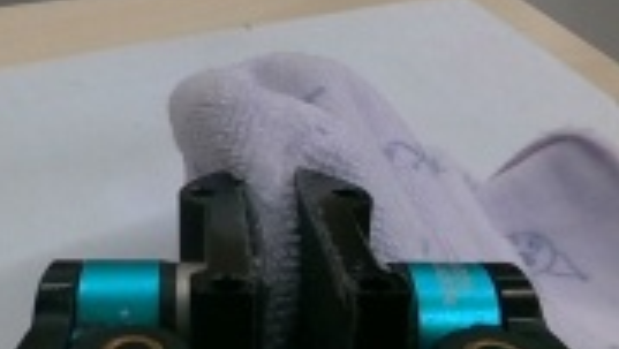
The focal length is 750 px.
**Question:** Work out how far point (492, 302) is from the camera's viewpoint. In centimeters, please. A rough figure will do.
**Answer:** 9 cm

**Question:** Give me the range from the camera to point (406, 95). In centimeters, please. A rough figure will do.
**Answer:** 40 cm

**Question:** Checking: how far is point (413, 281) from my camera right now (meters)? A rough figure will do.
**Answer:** 0.09 m

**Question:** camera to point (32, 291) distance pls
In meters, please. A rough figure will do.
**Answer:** 0.23 m

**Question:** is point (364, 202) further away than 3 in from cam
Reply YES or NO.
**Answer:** YES

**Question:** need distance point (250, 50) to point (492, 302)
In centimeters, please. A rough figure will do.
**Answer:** 31 cm

